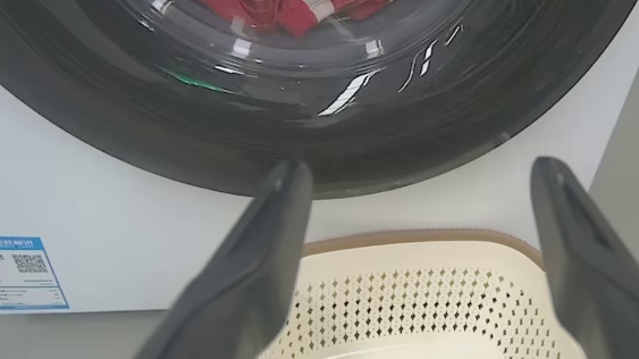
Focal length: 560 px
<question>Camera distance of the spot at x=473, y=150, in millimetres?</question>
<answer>Roughly 430 millimetres.</answer>
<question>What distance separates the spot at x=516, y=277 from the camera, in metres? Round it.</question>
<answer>It's about 0.54 metres away.</answer>
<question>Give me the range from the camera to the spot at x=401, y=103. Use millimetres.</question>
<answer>About 431 millimetres from the camera.</answer>
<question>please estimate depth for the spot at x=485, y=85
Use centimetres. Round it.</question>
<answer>That's 41 centimetres.</answer>
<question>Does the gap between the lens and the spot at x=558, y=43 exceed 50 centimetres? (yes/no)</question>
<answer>no</answer>
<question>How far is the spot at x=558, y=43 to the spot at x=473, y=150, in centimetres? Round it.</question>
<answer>roughly 11 centimetres</answer>
